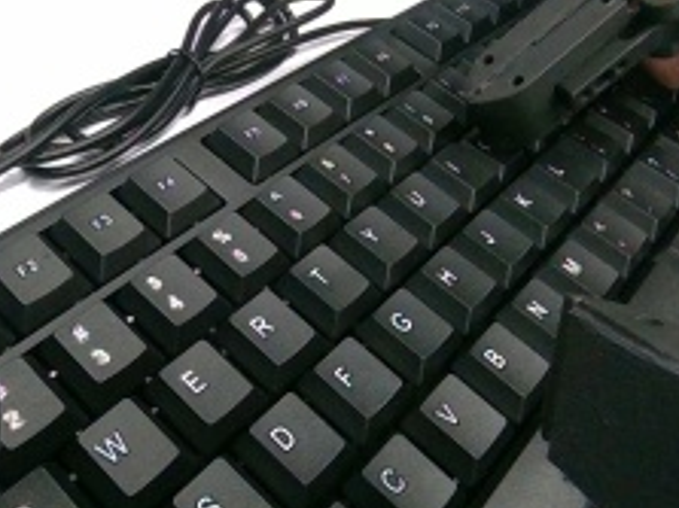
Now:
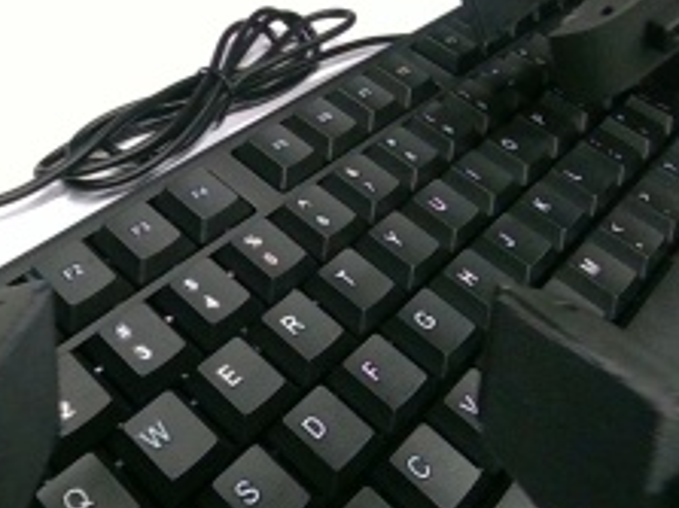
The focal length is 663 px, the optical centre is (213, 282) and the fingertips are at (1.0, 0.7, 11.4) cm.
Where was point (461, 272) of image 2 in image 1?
[440, 271]
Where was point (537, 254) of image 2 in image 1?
[518, 252]
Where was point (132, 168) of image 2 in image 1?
[95, 156]
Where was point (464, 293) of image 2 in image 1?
[442, 293]
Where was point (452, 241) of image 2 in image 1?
[430, 238]
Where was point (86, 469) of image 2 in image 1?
[36, 485]
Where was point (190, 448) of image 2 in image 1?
[149, 461]
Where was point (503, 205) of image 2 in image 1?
[484, 200]
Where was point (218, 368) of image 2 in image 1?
[181, 374]
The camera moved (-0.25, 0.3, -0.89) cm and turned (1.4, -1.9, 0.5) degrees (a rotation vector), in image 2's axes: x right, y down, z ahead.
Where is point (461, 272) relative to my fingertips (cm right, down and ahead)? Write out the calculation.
Same point in image 1: (440, 271)
Lens distortion: small
Corrected for the turn = (440, 271) rotated by (-1.4, 1.9, -0.5) degrees = (465, 285)
Disparity in y = 285 - 272 = 13 px
Pixels from centre = 285 - 282 = 3 px
Depth = (focal length × move down - pixels from centre × move ahead) / disparity = (663 × 0.3 - 3 × (-0.89)) / 13 = (198.9 - (-2.67)) / 13 = 201.57 / 13 = 15.5 cm
Right of the camera = (x - centre x) × depth / focal length = (461 - 213) × 15.5 / 663 = 5.8 cm
Down from the camera = (y - centre y) × depth / focal length = (272 - 282) × 15.5 / 663 = -0.2 cm
Offset = (right, down, depth) - fingertips = (5.8, -0.2, 15.5) - (1.0, 0.7, 11.4) = (4.8, -0.9, 4.1) cm
If I closed now, would that point be between the fingertips? no
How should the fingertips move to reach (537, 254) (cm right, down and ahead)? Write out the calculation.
Same point in image 1: (518, 252)
Lens distortion: small
Corrected for the turn = (518, 252) rotated by (-1.4, 1.9, -0.5) degrees = (545, 265)
Disparity in y = 265 - 254 = 11 px
Pixels from centre = 265 - 282 = -17 px
Depth = (focal length × move down - pixels from centre × move ahead) / disparity = (663 × 0.3 - (-17) × (-0.89)) / 11 = (198.9 - 15.13) / 11 = 183.77 / 11 = 16.7 cm
Right of the camera = (x - centre x) × depth / focal length = (537 - 213) × 16.7 / 663 = 8.2 cm
Down from the camera = (y - centre y) × depth / focal length = (254 - 282) × 16.7 / 663 = -0.7 cm
Offset = (right, down, depth) - fingertips = (8.2, -0.7, 16.7) - (1.0, 0.7, 11.4) = (7.2, -1.4, 5.3) cm
If I closed now, would that point be between the fingertips? no
